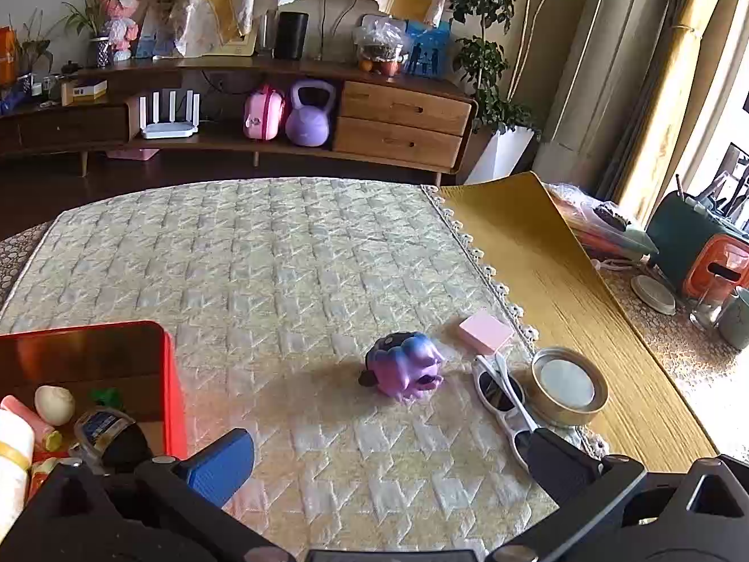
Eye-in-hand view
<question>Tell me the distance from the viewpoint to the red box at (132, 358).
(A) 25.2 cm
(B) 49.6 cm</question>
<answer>A</answer>
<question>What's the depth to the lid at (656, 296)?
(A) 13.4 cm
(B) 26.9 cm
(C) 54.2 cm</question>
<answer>C</answer>
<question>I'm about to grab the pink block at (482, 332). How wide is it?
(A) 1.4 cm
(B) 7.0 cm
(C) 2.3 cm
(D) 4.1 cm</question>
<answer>D</answer>
